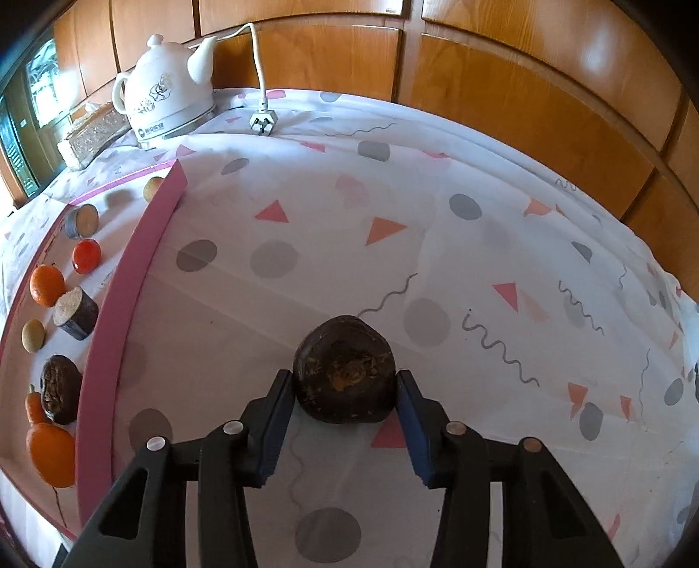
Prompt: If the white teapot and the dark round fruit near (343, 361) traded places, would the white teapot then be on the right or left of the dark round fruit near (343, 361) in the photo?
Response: Right

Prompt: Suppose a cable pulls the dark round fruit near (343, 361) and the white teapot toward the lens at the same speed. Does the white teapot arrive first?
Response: No

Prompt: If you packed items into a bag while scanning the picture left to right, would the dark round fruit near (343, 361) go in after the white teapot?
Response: Yes

